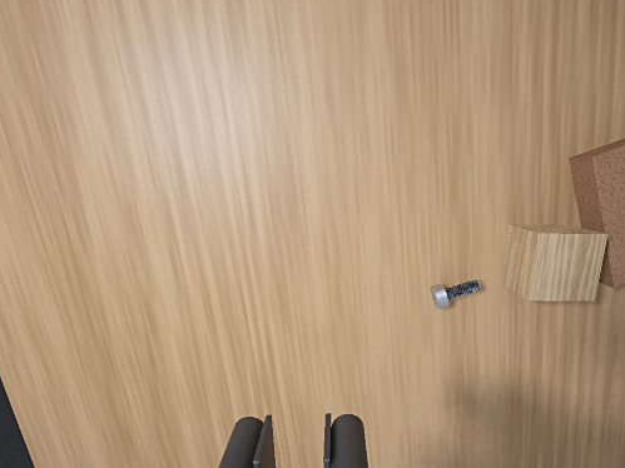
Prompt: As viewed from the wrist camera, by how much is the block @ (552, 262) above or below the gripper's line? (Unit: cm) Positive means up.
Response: 1.5

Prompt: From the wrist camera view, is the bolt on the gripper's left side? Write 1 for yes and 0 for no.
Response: 0

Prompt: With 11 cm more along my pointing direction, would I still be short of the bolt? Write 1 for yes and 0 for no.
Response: 1

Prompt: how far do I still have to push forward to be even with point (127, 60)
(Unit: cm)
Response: 16.7

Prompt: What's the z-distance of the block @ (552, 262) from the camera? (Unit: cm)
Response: 21.5

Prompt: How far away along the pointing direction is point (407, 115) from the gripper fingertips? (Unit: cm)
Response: 16.6

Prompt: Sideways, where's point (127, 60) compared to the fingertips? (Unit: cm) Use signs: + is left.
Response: 10.6

